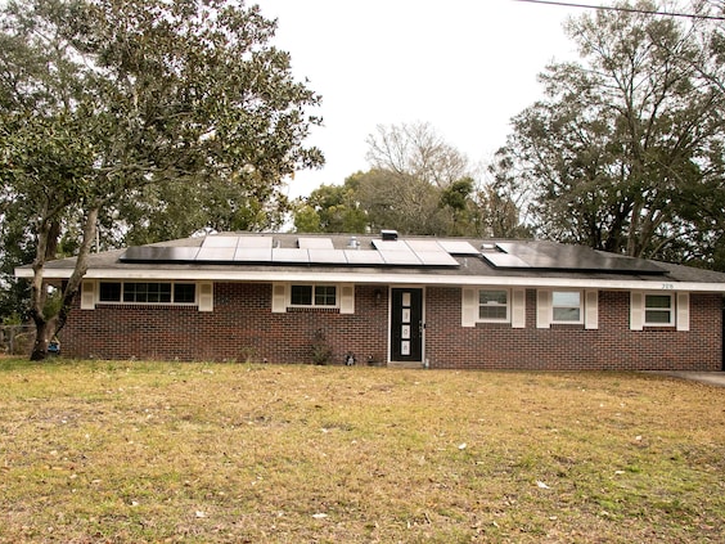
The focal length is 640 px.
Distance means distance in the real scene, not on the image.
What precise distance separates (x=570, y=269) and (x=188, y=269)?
9.06m

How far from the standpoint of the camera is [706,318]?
16.1 metres

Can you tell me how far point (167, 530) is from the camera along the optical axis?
164 inches

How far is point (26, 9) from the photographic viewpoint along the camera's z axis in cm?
2393

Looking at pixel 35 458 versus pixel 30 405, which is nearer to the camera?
pixel 35 458

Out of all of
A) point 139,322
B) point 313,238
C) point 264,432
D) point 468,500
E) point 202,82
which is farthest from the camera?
point 313,238

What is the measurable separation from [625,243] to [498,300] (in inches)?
749

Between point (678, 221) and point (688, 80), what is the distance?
21.5 ft

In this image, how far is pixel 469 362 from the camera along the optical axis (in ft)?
50.3

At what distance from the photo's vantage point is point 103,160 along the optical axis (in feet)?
44.1

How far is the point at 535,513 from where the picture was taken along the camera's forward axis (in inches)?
183

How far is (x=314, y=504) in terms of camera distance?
15.5 ft

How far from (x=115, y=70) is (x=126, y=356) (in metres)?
6.34

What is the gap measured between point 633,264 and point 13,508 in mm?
15395

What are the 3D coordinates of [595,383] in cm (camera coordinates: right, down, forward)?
(451, 216, 1225)

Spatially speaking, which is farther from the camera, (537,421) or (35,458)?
(537,421)

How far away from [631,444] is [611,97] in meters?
26.2

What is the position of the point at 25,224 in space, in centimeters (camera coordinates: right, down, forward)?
(-1317, -186, 2517)

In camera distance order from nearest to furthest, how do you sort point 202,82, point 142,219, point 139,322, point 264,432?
point 264,432 < point 202,82 < point 139,322 < point 142,219

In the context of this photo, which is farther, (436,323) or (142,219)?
(142,219)

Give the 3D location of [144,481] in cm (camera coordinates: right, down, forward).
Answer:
(-173, 166, 510)

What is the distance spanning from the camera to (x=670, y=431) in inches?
298

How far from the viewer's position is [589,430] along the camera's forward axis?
296 inches
